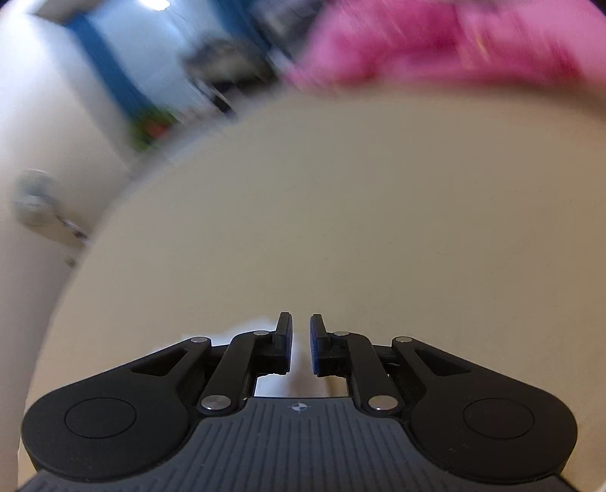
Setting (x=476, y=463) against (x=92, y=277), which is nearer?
(x=476, y=463)

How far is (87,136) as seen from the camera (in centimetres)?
144.6

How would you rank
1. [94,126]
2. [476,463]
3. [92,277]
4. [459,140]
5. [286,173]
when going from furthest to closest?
[94,126]
[92,277]
[286,173]
[459,140]
[476,463]

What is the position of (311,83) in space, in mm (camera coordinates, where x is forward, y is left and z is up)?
(1004, -39, 699)

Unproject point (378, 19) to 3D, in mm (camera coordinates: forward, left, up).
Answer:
(616, -232, 714)

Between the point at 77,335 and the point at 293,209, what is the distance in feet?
1.904

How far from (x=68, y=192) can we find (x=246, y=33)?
5.971 ft

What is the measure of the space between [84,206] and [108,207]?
21.0 centimetres

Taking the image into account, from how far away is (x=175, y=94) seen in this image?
202.5cm

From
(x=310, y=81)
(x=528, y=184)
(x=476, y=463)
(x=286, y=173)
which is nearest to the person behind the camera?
(x=476, y=463)

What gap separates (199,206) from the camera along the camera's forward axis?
590 millimetres

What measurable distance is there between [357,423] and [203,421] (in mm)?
33

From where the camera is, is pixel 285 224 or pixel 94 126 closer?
pixel 285 224

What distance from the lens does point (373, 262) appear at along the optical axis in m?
0.272

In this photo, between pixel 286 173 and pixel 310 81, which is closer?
pixel 286 173

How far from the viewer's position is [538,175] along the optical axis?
24.2 centimetres

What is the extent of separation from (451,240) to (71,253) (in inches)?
93.00

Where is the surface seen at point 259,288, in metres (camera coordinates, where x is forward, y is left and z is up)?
(0.320, 0.049, -0.037)

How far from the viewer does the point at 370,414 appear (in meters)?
0.055

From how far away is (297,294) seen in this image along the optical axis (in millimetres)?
288

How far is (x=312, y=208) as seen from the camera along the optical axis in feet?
1.262

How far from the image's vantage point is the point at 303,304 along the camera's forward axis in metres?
0.275

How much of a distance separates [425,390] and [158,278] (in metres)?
0.492
